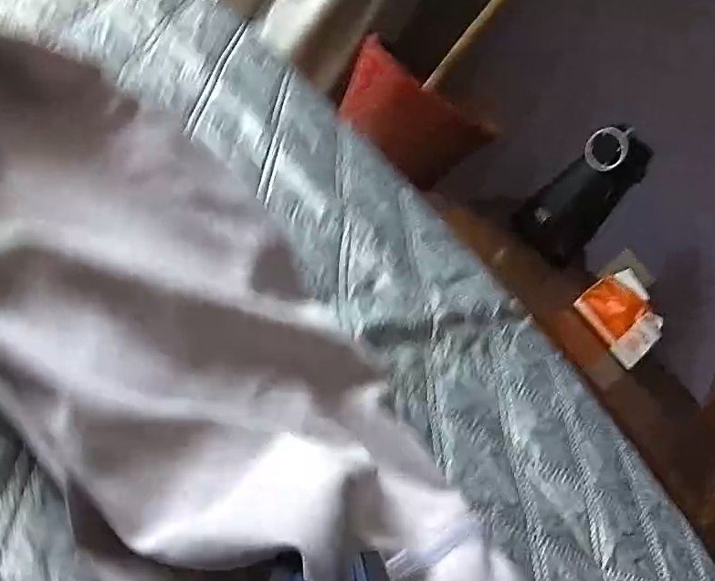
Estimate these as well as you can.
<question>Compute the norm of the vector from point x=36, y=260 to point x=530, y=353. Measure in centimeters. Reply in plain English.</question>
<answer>The distance from point x=36, y=260 to point x=530, y=353 is 31.6 centimeters.</answer>
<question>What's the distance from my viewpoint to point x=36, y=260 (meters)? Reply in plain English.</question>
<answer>The depth of point x=36, y=260 is 0.161 meters.</answer>
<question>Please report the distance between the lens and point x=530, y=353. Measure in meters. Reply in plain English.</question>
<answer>Looking through the camera, point x=530, y=353 is about 0.409 meters away.</answer>
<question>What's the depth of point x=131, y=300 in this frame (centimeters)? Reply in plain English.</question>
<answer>The camera sees point x=131, y=300 at a depth of 17.0 centimeters.</answer>
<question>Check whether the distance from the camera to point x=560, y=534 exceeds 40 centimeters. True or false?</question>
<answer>false</answer>
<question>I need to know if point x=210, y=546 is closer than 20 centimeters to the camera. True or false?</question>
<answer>true</answer>
